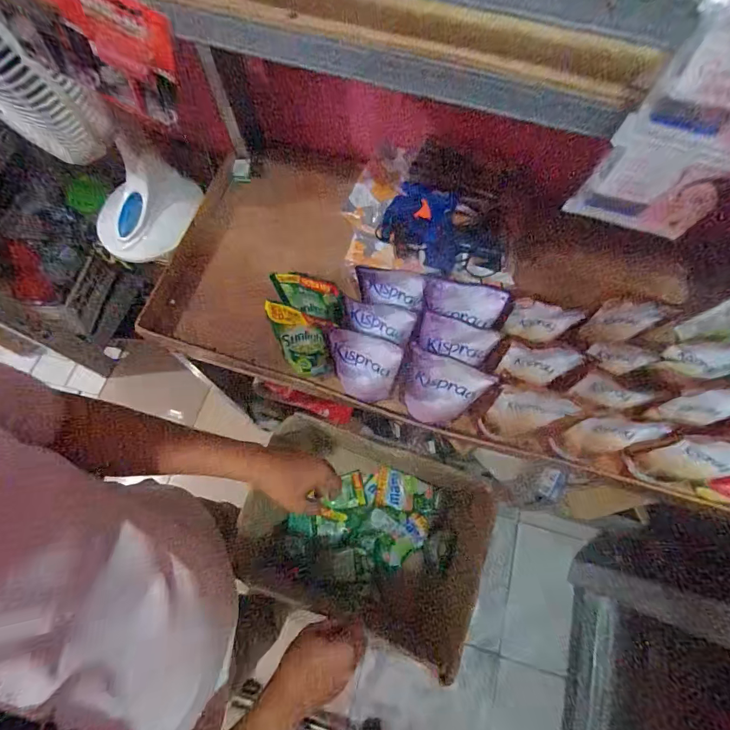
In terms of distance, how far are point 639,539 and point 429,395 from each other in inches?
39.58

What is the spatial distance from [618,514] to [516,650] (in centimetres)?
50.9

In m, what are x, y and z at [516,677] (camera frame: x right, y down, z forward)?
(0.438, 0.904, 1.121)

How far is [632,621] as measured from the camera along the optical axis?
1.071m

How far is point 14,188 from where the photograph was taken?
40.09 inches

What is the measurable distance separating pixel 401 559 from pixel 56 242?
1.288 meters

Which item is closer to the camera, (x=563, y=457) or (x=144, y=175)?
(x=563, y=457)

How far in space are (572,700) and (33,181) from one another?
6.694 ft

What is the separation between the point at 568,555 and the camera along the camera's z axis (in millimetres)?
1240

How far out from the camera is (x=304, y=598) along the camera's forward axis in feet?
2.505

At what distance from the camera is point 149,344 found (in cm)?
149.3

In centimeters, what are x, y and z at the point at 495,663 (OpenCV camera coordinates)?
(38.7, 88.6, 115.1)

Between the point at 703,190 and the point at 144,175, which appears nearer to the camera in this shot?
the point at 703,190

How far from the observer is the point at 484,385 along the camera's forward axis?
494 mm

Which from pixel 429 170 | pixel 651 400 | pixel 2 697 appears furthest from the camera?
pixel 429 170

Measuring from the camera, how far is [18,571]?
0.756ft

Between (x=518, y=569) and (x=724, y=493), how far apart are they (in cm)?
89.5

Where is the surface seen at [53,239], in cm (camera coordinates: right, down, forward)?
(-91.0, -36.8, 113.2)

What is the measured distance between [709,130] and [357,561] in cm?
82.5

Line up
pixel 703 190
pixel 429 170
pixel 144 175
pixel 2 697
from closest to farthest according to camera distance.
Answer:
1. pixel 2 697
2. pixel 703 190
3. pixel 429 170
4. pixel 144 175

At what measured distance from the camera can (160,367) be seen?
1.512 meters

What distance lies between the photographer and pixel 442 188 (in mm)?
714
